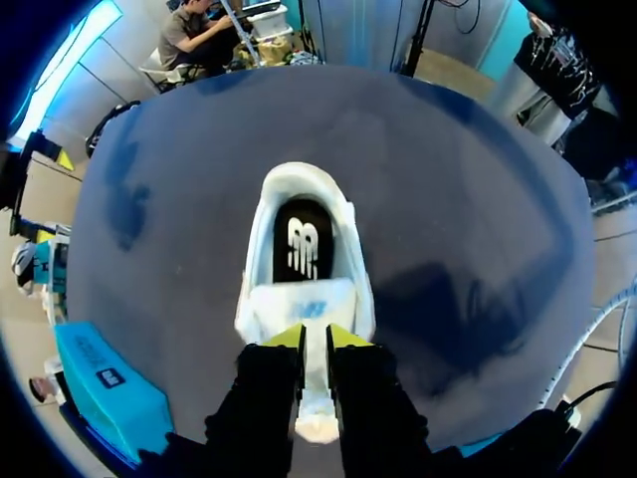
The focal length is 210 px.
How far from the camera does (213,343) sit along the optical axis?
0.239m

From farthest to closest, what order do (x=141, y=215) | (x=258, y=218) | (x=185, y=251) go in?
1. (x=141, y=215)
2. (x=185, y=251)
3. (x=258, y=218)

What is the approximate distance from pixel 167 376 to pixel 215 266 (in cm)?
23.4

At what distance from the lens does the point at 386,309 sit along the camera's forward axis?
0.735 feet

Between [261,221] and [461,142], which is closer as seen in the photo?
[261,221]

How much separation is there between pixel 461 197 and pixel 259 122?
31.2cm

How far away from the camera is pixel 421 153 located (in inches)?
9.63

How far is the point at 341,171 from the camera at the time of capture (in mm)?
252

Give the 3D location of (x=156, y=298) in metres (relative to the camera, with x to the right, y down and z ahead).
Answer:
(-0.257, 0.087, 0.257)

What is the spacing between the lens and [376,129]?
0.255m

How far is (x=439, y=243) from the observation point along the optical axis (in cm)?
22.7

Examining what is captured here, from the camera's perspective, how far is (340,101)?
268 mm

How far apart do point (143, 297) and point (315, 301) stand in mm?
330

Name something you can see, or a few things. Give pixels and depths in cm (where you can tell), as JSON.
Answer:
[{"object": "white tongue", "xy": [306, 304], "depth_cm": 12.3}, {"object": "black insole", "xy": [302, 239]}]

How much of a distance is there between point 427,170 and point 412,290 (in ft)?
0.512

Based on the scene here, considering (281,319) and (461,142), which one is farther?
(461,142)

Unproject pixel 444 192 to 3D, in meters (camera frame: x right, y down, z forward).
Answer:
(0.167, -0.067, 0.235)

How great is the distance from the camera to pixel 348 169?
25.1cm
